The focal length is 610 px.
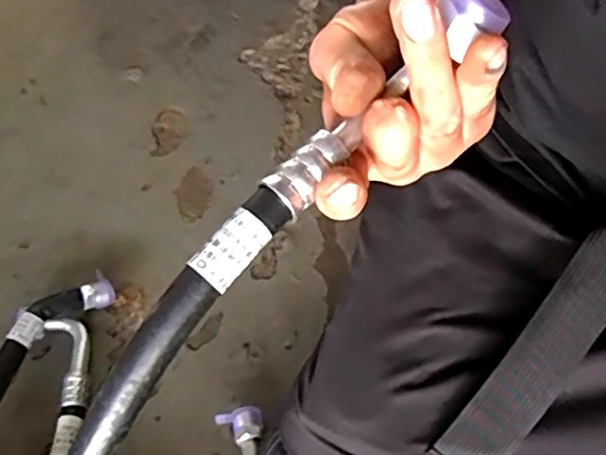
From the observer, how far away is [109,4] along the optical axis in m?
0.99

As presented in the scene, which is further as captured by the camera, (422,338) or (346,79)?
(422,338)

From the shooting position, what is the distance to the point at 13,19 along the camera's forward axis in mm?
966

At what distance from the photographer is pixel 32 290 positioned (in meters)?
0.69

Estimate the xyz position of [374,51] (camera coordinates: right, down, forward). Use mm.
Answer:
(34, -79, 283)

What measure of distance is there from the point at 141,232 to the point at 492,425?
0.53 meters

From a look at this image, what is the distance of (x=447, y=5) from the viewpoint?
0.24 m

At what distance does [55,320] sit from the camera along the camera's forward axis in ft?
2.08

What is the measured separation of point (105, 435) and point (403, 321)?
0.593 feet

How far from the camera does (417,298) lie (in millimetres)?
352

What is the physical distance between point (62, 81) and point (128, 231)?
28.2cm

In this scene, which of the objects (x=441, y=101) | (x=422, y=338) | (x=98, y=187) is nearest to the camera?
(x=441, y=101)

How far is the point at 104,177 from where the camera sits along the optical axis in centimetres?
78.8

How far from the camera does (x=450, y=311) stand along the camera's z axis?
0.34 metres

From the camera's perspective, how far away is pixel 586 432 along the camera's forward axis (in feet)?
0.97

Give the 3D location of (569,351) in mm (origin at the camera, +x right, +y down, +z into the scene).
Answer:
(134, 62, 289)

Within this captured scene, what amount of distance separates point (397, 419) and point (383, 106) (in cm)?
18.2

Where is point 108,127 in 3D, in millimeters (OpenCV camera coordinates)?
(-246, -125, 834)

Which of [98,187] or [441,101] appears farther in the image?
[98,187]

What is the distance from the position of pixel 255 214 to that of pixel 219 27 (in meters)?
0.77

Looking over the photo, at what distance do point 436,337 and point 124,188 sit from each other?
53.2 cm

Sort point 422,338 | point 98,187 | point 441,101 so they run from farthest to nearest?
point 98,187
point 422,338
point 441,101

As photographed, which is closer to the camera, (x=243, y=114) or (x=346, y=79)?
(x=346, y=79)
